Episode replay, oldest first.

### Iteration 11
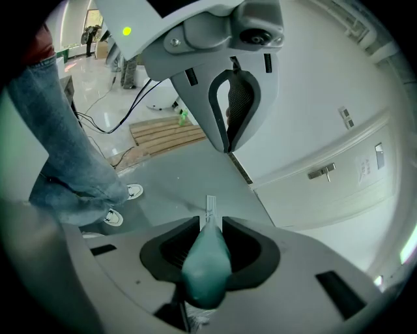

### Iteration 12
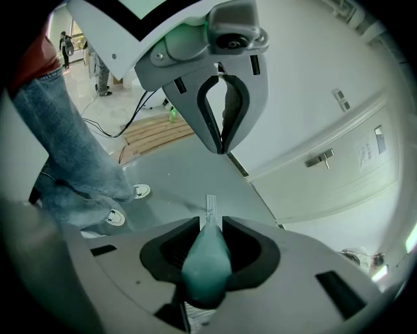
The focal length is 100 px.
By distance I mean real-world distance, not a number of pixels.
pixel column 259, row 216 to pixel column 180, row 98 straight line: 1.83 m
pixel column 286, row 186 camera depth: 1.24 m
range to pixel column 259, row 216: 1.44 m
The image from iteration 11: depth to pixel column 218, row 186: 1.28 m
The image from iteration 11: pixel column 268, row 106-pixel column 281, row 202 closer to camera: Pixel column 268, row 106
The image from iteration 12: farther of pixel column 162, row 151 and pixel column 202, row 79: Pixel column 162, row 151
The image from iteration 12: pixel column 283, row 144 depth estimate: 1.04 m
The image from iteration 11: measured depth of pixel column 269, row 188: 1.44 m
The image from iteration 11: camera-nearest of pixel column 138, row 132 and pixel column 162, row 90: Pixel column 138, row 132
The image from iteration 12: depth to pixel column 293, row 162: 1.05 m
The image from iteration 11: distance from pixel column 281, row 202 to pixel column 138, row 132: 2.44 m
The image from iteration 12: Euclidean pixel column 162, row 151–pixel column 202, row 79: 1.16 m
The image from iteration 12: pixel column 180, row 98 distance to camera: 0.08 m
